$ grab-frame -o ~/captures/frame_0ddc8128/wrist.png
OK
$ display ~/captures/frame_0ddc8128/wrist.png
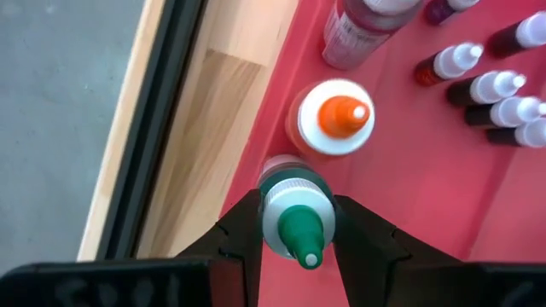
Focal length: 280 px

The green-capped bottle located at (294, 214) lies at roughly 91 mm from the camera.
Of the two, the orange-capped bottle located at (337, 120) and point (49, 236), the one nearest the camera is the orange-capped bottle located at (337, 120).
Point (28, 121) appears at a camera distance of 1041 mm.
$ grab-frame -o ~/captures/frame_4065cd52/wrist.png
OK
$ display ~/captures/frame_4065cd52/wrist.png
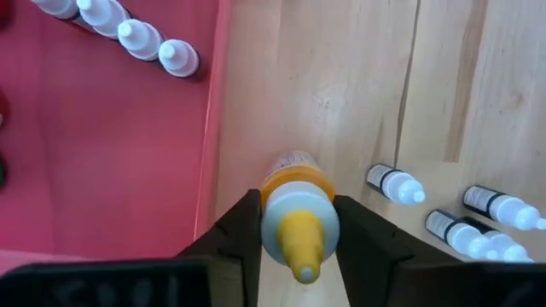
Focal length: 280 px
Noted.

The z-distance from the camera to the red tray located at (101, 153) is 177 mm.
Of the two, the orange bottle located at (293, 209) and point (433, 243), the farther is point (433, 243).
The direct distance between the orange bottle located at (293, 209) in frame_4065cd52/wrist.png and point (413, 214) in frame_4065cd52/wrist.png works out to 140 mm.
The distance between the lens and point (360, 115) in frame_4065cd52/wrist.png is 181 mm.
